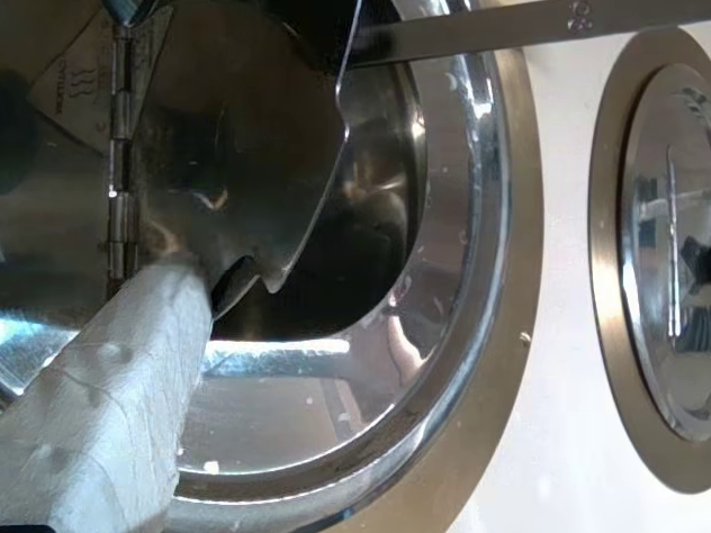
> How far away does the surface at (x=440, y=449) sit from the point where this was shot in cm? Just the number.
25.7
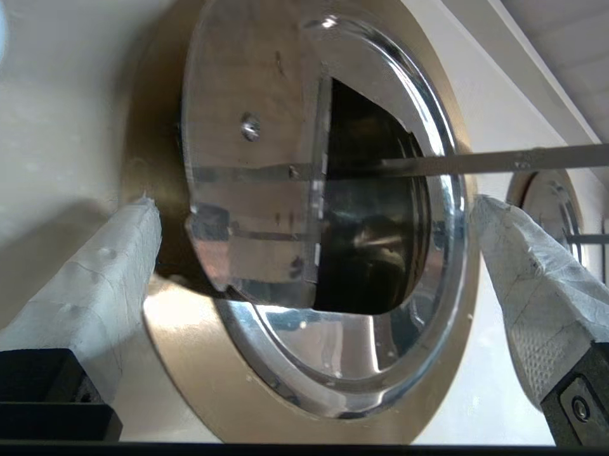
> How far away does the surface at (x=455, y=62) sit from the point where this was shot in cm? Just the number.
34.4
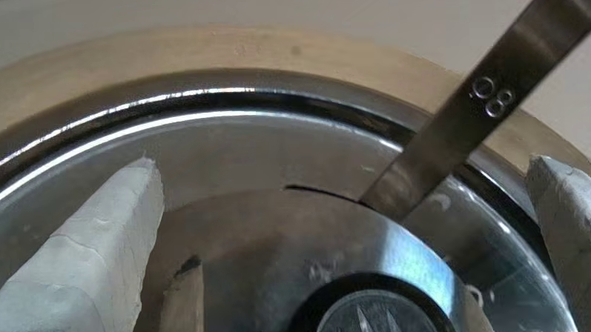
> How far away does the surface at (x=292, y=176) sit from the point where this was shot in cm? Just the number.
16.0
